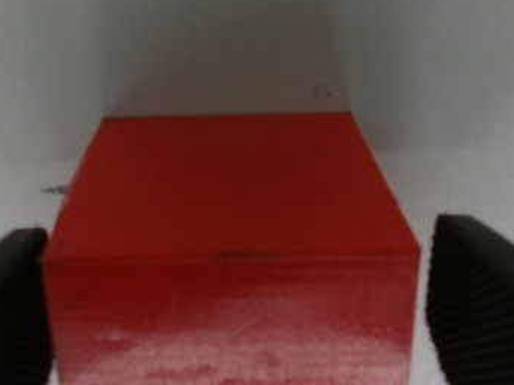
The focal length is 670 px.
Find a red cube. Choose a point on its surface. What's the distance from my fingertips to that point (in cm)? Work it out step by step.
Where the fingertips would meet: at (251, 301), depth ≈ 11.9 cm
Red cube: at (230, 255), depth ≈ 9.6 cm
Forward = object depth − fingertip depth = 9.6 − 11.9 = -2.3 cm
Right of the fingertips ≈ -0.4 cm
Down from the fingertips ≈ -1.3 cm
Distance = √(forward² + right² + down²) = √((-2.3)² + (-0.4)² + (-1.3)²) = 2.7 cm
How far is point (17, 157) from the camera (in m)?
0.143
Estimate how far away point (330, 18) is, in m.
0.132
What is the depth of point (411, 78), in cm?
13.5
